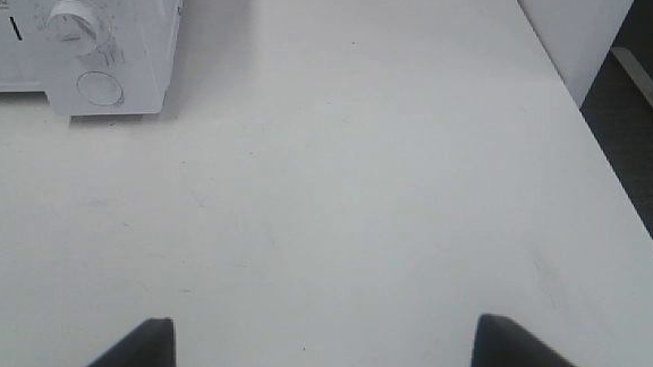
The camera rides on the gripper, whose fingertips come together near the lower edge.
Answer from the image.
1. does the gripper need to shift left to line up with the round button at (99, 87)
yes
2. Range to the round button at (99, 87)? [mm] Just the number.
482
